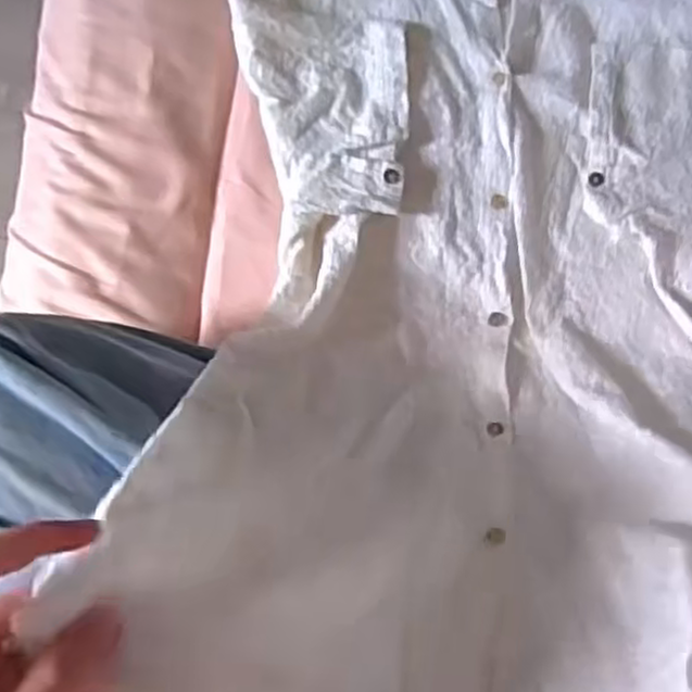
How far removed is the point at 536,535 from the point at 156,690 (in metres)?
0.24

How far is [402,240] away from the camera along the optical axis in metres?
0.59

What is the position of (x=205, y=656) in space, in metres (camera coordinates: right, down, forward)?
(-0.064, 0.150, 0.370)

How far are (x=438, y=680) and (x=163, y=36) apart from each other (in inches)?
19.95

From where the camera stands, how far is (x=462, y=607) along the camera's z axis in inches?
17.56

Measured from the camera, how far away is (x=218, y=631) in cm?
37.4

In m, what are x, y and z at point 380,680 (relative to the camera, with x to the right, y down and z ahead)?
(0.020, 0.183, 0.403)

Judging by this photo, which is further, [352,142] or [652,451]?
[352,142]

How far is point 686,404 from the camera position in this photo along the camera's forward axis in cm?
49.1

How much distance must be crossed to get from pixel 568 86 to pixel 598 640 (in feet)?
1.37

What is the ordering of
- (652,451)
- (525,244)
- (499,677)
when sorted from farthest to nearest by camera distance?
(525,244) > (652,451) > (499,677)

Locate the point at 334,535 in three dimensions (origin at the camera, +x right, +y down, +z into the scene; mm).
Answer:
(-4, 106, 422)

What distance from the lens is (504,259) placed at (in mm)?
575

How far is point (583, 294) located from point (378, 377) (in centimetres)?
17.0

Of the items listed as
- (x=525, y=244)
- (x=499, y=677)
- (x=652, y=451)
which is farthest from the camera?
(x=525, y=244)

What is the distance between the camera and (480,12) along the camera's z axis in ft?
2.02

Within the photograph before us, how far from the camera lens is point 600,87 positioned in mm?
593

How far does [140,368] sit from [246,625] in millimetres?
173

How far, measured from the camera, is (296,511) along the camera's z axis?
42.4 centimetres

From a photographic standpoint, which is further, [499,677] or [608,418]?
[608,418]

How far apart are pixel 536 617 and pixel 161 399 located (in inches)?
10.06

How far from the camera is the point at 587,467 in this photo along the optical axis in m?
0.49

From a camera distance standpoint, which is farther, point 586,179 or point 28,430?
point 586,179
